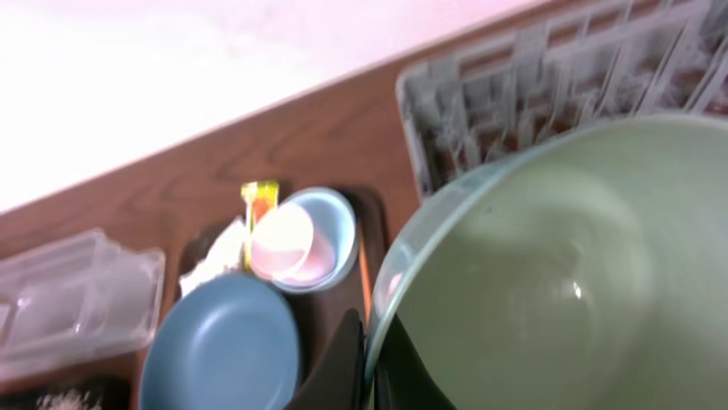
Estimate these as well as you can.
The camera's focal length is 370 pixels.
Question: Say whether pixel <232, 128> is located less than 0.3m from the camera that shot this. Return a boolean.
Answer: False

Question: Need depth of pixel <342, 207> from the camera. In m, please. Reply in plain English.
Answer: Looking through the camera, pixel <342, 207> is about 0.430m away.

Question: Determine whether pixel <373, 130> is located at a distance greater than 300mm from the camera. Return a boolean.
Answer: True

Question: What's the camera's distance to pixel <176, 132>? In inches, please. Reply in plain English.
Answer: From where the picture was taken, pixel <176, 132> is about 25.6in away.

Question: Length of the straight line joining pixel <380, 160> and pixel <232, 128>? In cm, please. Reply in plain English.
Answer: Going straight from pixel <380, 160> to pixel <232, 128> covers 29.2cm.

